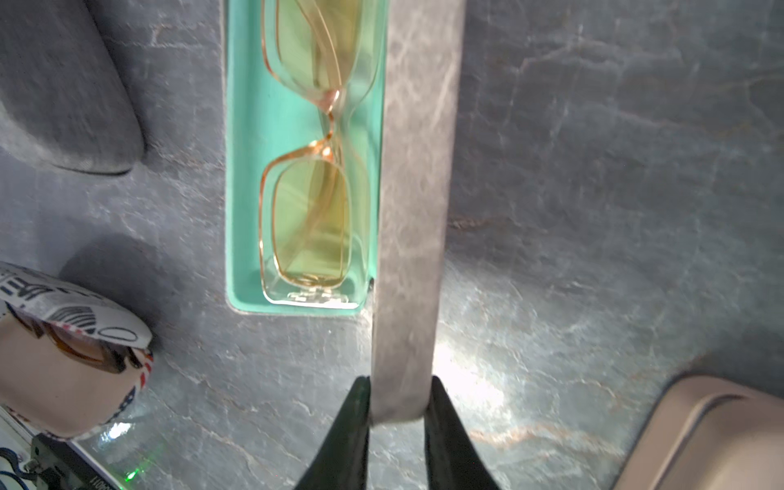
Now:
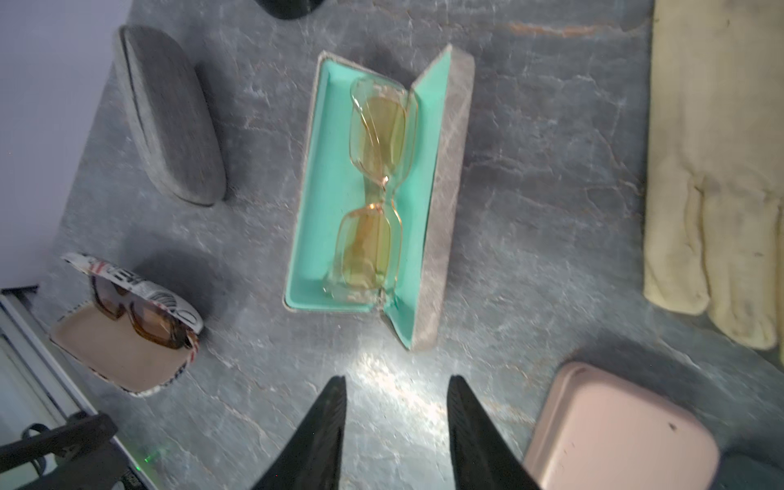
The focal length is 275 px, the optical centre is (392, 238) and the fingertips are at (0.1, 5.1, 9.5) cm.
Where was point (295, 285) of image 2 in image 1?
[242, 280]
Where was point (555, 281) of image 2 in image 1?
[673, 254]
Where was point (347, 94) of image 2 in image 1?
out of view
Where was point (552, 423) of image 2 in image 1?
[669, 467]
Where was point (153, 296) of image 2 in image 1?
[56, 315]
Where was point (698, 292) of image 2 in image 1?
out of view
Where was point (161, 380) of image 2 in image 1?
[101, 419]
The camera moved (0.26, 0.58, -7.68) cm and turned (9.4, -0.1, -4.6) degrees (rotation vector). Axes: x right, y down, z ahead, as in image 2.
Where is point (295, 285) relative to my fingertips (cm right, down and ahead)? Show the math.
Same point in image 1: (242, 280)
Lens distortion: small
Corrected for the turn = (242, 280) rotated by (-9.4, 0.1, 4.6) degrees = (232, 315)
Shift in x = 232 - 295 = -63 px
Pixels from centre = 232 - 392 = -160 px
Depth = (focal length * move right - pixels from centre * move ahead) / shift = (275 * 0.26 - (-160) * (-7.68)) / (-63) = (71.5 - 1228.8) / (-63) = -1157.3 / (-63) = 18.4 cm
Right of the camera: about -6.5 cm
Down from the camera: about 2.9 cm
From the fingertips = (right, down, depth) - fingertips = (-6.5, 2.9, 18.4) - (0.1, 5.1, 9.5) = (-6.6, -2.2, 8.9) cm
Between the fingers? no
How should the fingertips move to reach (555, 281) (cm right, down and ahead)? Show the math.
Same point in image 1: (673, 254)
Lens distortion: small
Corrected for the turn = (673, 254) rotated by (-9.4, 0.1, 4.6) degrees = (678, 324)
Shift in x = 678 - 555 = 123 px
Pixels from centre = 678 - 392 = 286 px
Depth = (focal length * move right - pixels from centre * move ahead) / shift = (275 * 0.26 - 286 * (-7.68)) / 123 = (71.5 - (-2196.48)) / 123 = 2267.98 / 123 = 18.4 cm
Right of the camera: about 10.9 cm
Down from the camera: about 2.7 cm
From the fingertips = (right, down, depth) - fingertips = (10.9, 2.7, 18.4) - (0.1, 5.1, 9.5) = (10.8, -2.4, 8.9) cm
Between the fingers? no
